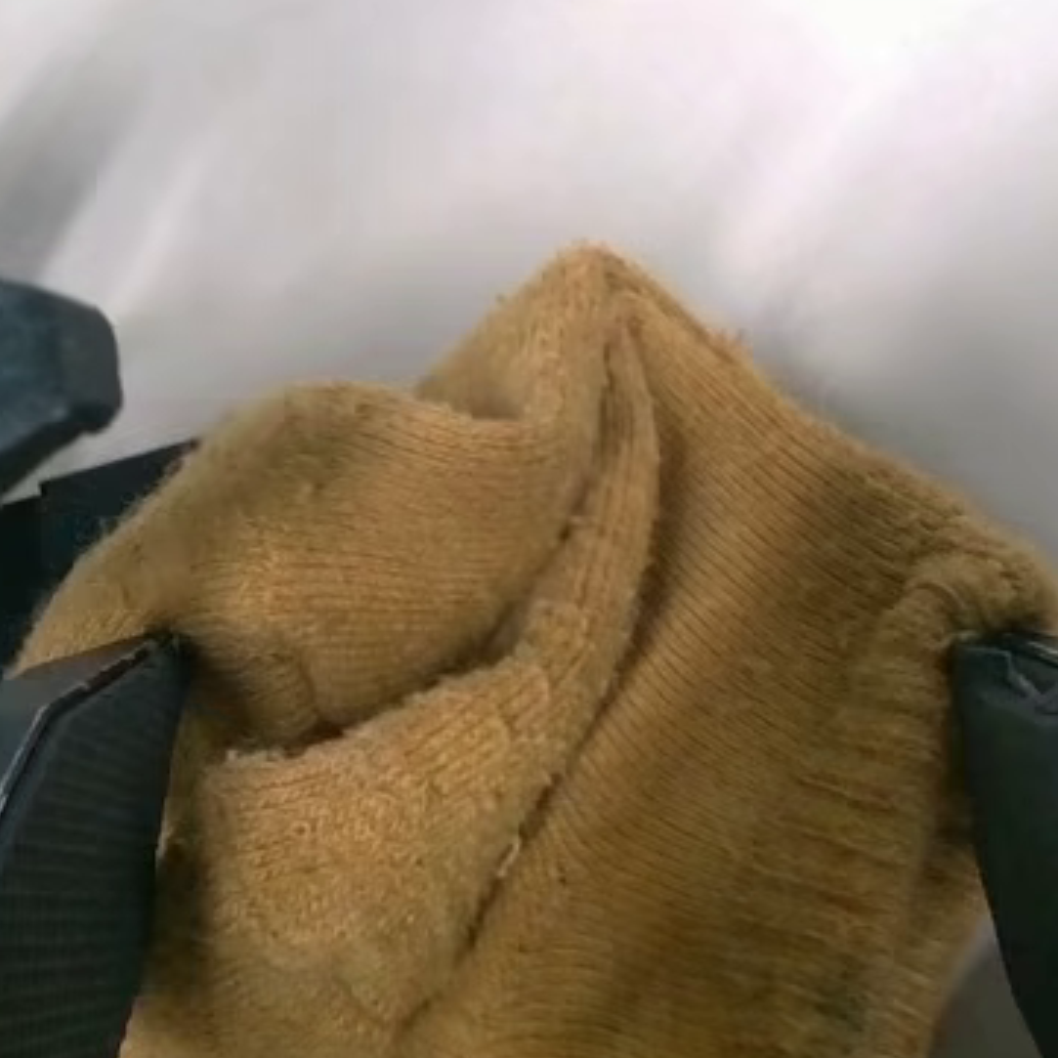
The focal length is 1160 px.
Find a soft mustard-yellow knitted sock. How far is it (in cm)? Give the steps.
Position in the image: (567, 863)
Edge pixels: (34, 633), (970, 920)
Size in pixels = sqrt((970 - 34)**2 + (920 - 633)**2) = 979 px
Physical size ~ 8.0 cm
Depth = focal length * physical size / size in pixels = 1160 * 8.0 / 979 = 9.5 cm
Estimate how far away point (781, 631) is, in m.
0.096
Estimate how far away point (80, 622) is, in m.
0.097
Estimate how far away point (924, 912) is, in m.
0.088
